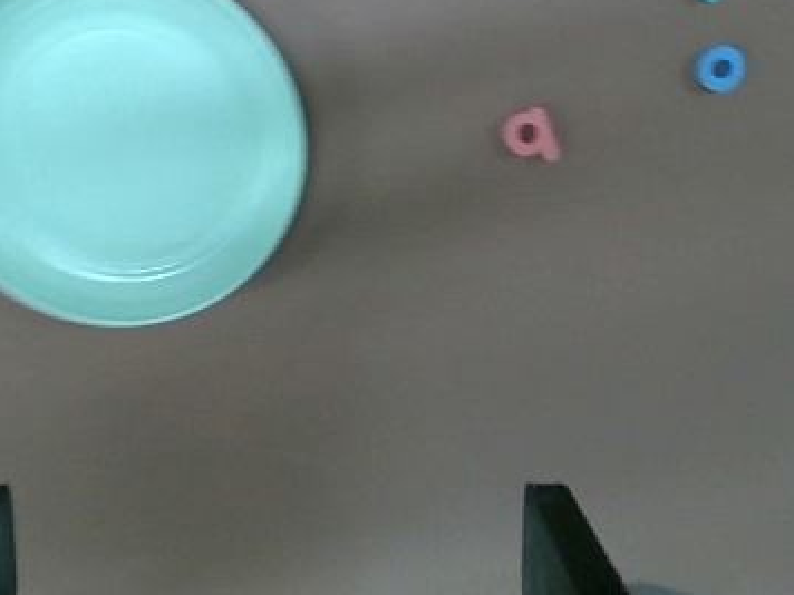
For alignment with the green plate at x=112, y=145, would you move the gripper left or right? left
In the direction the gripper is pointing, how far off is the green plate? 12.0 inches
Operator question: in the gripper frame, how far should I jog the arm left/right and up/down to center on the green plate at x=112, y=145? left by 4.1 inches and up by 2.1 inches
